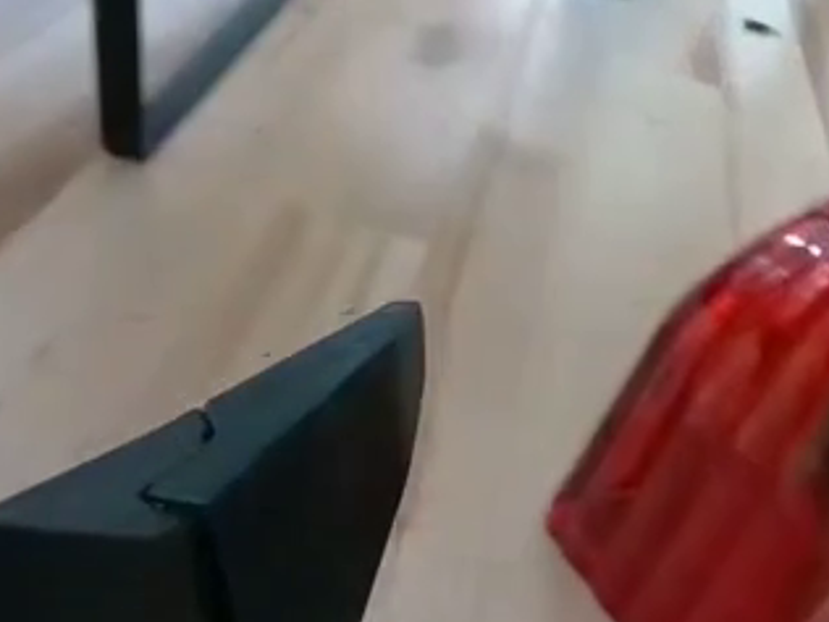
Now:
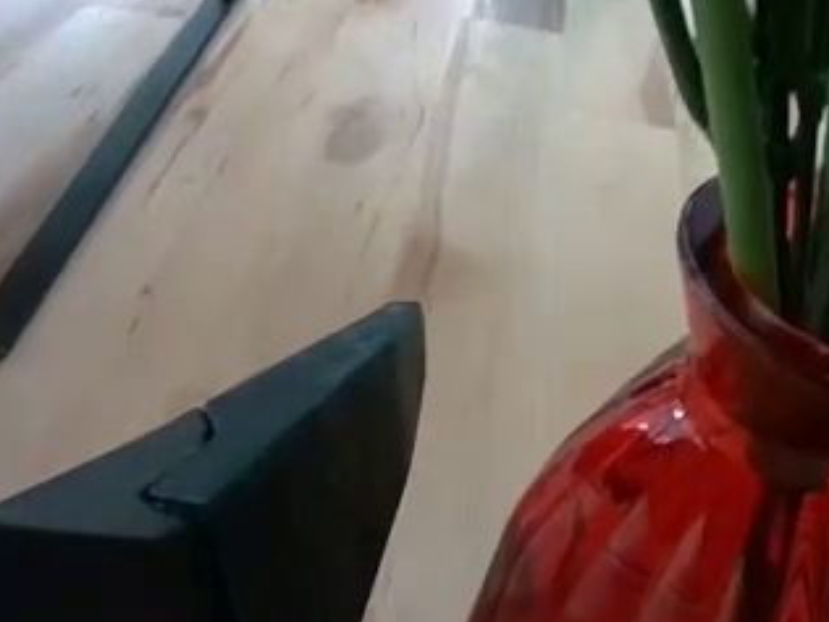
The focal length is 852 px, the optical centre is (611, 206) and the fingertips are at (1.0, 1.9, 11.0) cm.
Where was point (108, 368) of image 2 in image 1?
[229, 181]
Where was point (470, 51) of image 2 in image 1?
[546, 0]
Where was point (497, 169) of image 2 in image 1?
[563, 91]
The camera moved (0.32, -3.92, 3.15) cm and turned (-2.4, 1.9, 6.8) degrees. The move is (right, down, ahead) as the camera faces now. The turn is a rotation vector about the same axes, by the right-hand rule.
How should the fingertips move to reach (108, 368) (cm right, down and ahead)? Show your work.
Match in image 1: (229, 181)
Lens distortion: small
Without the rotation = (229, 181) rotated by (2.4, -1.9, -6.8) degrees = (192, 193)
Parallax in y = 193 - 368 = -175 px
Pixels from centre = 193 - 206 = -13 px
Depth = (focal length · move down - pixels from centre · move ahead) / parallax = (852 · (-3.92) - (-13) · 3.15) / (-175) = (-3339.84 - (-40.95)) / (-175) = -3298.89 / (-175) = 18.9 cm
Right of the camera = (x - centre x) · depth / focal length = (108 - 611) · 18.9 / 852 = -11.2 cm
Down from the camera = (y - centre y) · depth / focal length = (368 - 206) · 18.9 / 852 = 3.6 cm
From the fingertips = (right, down, depth) - fingertips = (-11.2, 3.6, 18.9) - (1.0, 1.9, 11.0) = (-12.2, 1.7, 7.9) cm
Between the fingers? no
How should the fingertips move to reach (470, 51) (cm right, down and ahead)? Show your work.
Match in image 1: (546, 0)
Lens distortion: small
Without the rotation = (546, 0) rotated by (2.4, -1.9, -6.8) degrees = (490, -28)
Parallax in y = -28 - 51 = -79 px
Pixels from centre = -28 - 206 = -234 px
Depth = (focal length · move down - pixels from centre · move ahead) / parallax = (852 · (-3.92) - (-234) · 3.15) / (-79) = (-3339.84 - (-737.1)) / (-79) = -2602.74 / (-79) = 32.9 cm
Right of the camera = (x - centre x) · depth / focal length = (470 - 611) · 32.9 / 852 = -5.4 cm
Down from the camera = (y - centre y) · depth / focal length = (51 - 206) · 32.9 / 852 = -6.0 cm
From the fingertips = (right, down, depth) - fingertips = (-5.4, -6.0, 32.9) - (1.0, 1.9, 11.0) = (-6.4, -7.9, 21.9) cm
Between the fingers? no
